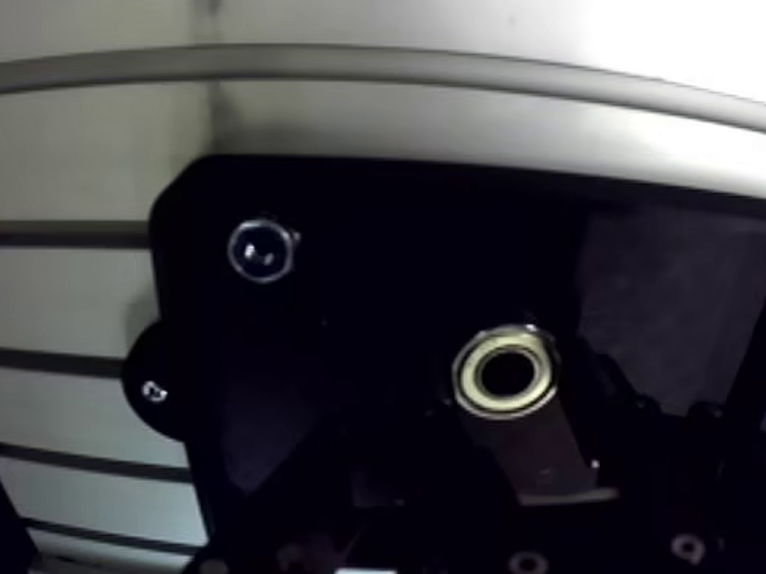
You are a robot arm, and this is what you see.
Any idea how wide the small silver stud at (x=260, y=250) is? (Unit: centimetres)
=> Around 1.7cm, I'd say.
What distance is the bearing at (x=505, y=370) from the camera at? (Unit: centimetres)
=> It's about 17.7cm away.
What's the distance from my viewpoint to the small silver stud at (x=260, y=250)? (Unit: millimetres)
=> 154mm.
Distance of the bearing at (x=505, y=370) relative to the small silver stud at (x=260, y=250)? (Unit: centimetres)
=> roughly 7.9cm
